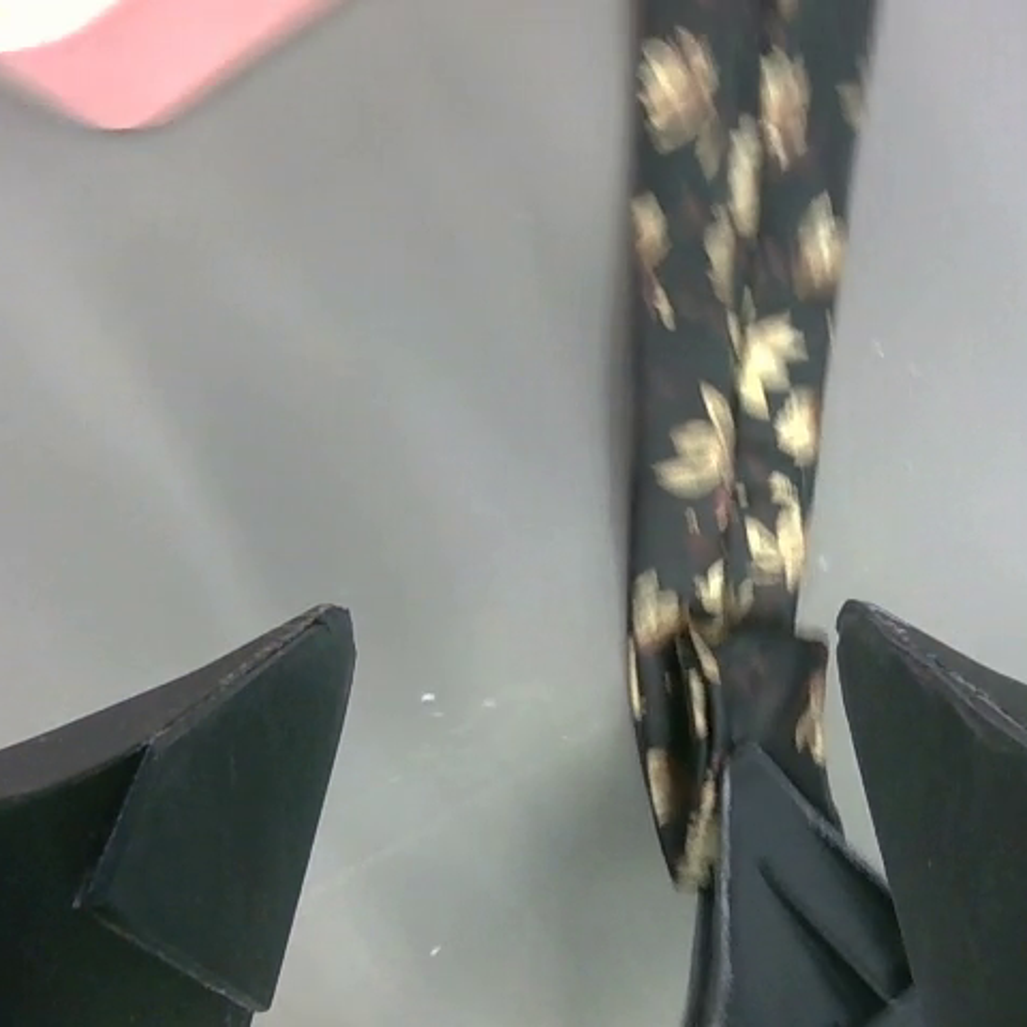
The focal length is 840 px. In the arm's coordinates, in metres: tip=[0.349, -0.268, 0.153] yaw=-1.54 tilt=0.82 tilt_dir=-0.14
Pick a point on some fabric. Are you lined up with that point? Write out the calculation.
Fabric: pixel (749, 84)
Where the gripper would land, going straight down: (524, 545)
Error right in the picture ≈ 0.077 m
Error up in the picture ≈ 0.155 m
Picture right, in the arm's axes = (cos(yaw), sin(yaw)) = (cos(-1.54), sin(-1.54)) = (0.031, -1.000)
Picture up, in the arm's axes = (-sin(yaw), cos(yaw)) = (1.000, 0.031)
Move = error right * picture right + error up * picture up = 0.077 * (0.031, -1.000) + 0.155 * (1.000, 0.031) = (0.157, -0.072) m
Target = tip + move = (0.349, -0.268) + (0.157, -0.072) = (0.506, -0.340) m
Length of the move = sqrt(0.157^2 + (-0.072)^2) = 0.173 m
Lined up (within 0.02 m)? 0.173 >= 0.02, so no
